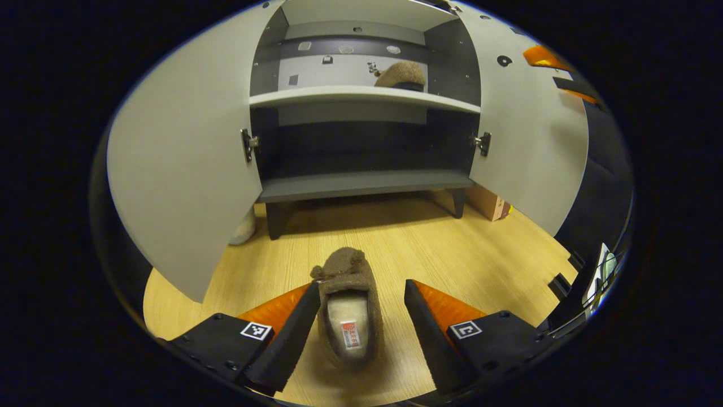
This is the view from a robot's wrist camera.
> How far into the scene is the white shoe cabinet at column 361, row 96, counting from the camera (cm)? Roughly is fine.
28 cm
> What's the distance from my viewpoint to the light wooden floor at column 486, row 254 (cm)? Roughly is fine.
33 cm
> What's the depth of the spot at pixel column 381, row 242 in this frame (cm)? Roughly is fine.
39 cm
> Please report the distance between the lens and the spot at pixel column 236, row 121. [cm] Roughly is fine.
20 cm
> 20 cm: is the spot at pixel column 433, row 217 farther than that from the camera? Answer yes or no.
yes
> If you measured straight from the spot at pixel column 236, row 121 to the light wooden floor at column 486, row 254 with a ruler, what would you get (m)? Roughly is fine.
0.57 m
